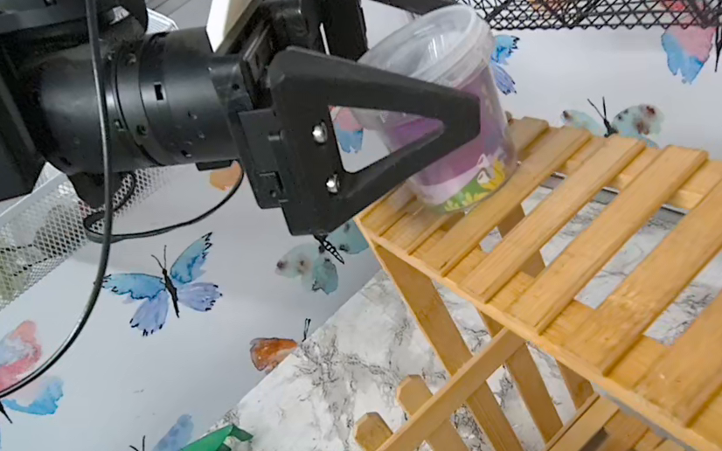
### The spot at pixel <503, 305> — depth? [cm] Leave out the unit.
22.5

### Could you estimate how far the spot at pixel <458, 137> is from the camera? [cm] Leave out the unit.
23.1

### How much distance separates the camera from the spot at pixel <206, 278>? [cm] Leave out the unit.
78.6

